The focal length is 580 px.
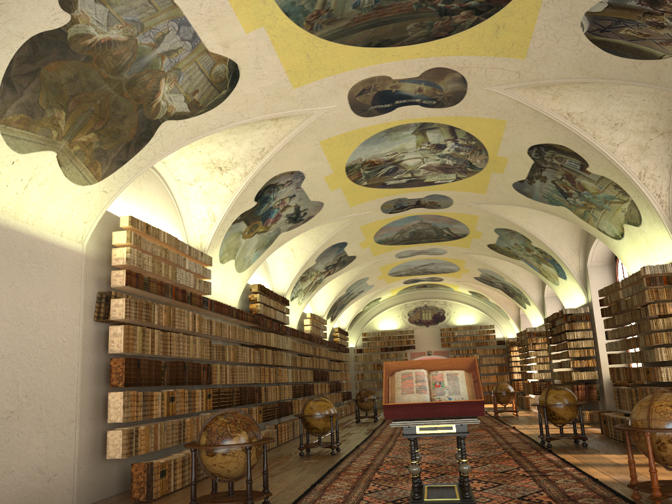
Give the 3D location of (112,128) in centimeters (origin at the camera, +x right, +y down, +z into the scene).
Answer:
(-348, -210, 906)

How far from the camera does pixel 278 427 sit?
17.1 meters

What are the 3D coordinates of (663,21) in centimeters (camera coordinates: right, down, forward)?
(465, -343, 825)

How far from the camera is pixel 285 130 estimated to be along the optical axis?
12475mm

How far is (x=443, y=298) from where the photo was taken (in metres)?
38.3

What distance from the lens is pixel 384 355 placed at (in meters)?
37.4

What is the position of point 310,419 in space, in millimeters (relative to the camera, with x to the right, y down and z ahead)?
(-641, 3840, 14380)

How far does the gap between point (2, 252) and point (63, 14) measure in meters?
3.19

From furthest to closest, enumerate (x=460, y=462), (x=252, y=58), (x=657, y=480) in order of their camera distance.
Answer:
(x=252, y=58) → (x=460, y=462) → (x=657, y=480)

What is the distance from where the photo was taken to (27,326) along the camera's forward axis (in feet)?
26.8

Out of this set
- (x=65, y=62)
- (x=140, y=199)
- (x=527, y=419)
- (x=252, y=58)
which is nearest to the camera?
(x=65, y=62)

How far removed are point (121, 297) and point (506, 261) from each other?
20.3m

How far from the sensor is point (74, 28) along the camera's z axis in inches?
287

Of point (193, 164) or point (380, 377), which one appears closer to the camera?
point (193, 164)

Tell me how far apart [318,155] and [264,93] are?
140 inches

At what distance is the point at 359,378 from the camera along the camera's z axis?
37368 mm

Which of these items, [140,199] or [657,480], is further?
[140,199]

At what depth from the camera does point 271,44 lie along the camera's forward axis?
9.50 meters

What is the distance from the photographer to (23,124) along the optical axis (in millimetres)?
7646

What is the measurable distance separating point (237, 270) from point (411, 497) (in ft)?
33.1

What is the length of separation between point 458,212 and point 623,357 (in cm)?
802

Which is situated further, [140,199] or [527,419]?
[527,419]

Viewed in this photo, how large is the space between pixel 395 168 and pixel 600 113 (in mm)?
5763
